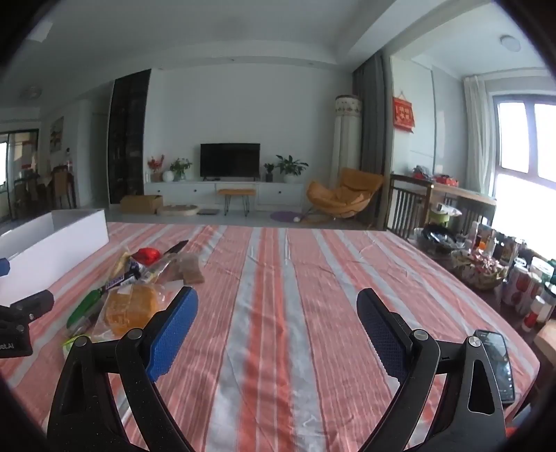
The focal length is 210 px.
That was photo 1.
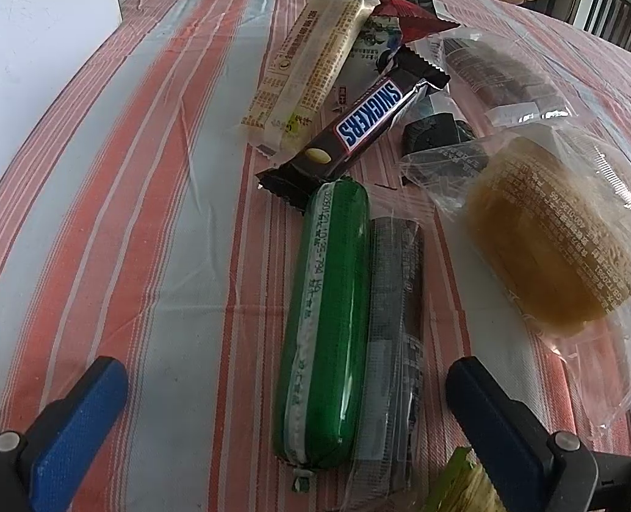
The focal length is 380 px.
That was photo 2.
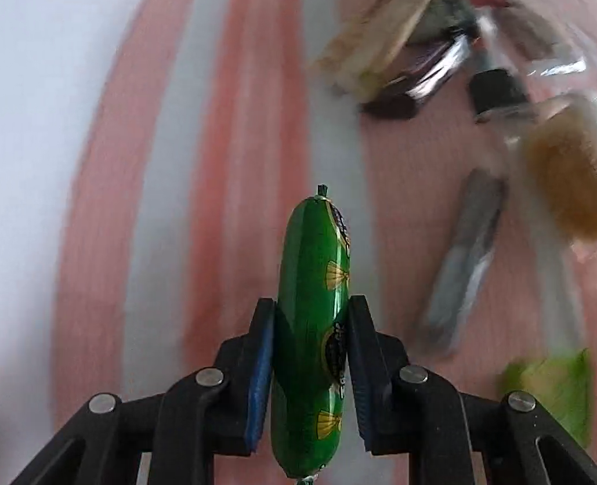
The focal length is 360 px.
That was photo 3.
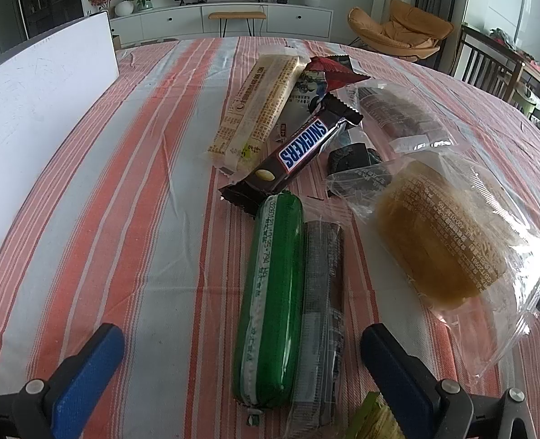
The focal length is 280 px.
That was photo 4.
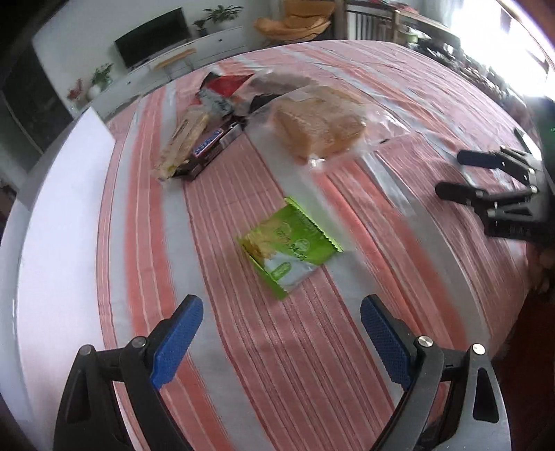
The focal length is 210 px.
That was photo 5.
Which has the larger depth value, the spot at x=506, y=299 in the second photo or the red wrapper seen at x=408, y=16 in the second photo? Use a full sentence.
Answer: Of the spot at x=506, y=299 in the second photo and the red wrapper seen at x=408, y=16 in the second photo, the more remote from the camera is the red wrapper seen at x=408, y=16 in the second photo.
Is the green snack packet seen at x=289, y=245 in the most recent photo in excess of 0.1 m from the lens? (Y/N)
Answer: Y
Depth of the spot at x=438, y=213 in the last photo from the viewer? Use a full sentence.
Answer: The z-distance from the camera to the spot at x=438, y=213 in the last photo is 0.16 m.
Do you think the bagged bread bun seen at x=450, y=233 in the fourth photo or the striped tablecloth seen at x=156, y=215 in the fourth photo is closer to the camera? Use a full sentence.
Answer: Of the striped tablecloth seen at x=156, y=215 in the fourth photo and the bagged bread bun seen at x=450, y=233 in the fourth photo, the one nearer the lens is the bagged bread bun.
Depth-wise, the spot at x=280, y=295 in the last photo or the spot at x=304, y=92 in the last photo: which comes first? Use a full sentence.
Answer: Of the spot at x=280, y=295 in the last photo and the spot at x=304, y=92 in the last photo, the one in front from the camera's view is the spot at x=280, y=295 in the last photo.
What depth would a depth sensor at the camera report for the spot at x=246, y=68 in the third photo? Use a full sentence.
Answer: Relative to the camera, the spot at x=246, y=68 in the third photo sits at a depth of 0.18 m.
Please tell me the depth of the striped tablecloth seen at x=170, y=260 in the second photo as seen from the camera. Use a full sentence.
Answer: The striped tablecloth seen at x=170, y=260 in the second photo lies at roughly 0.13 m from the camera.
